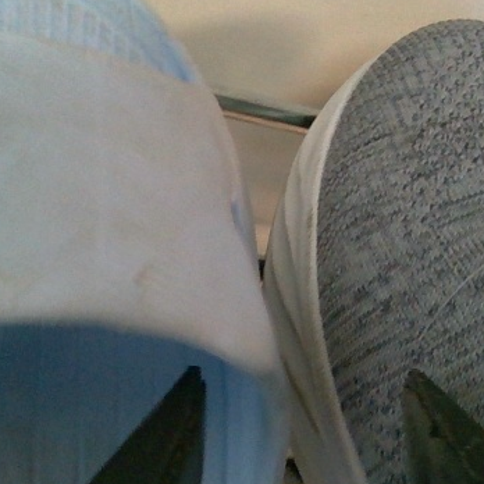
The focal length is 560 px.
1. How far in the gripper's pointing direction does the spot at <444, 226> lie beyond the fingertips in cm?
3.4 cm
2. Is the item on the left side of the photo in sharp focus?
No, the item on the left looks blurry.
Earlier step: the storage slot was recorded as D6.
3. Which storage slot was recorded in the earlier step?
The recorded storage slot was D6.
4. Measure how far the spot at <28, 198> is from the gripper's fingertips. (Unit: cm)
5.6 cm
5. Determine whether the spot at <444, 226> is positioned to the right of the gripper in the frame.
yes
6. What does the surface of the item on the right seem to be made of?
Woven or knit fabric
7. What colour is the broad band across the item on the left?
The band is whitish.
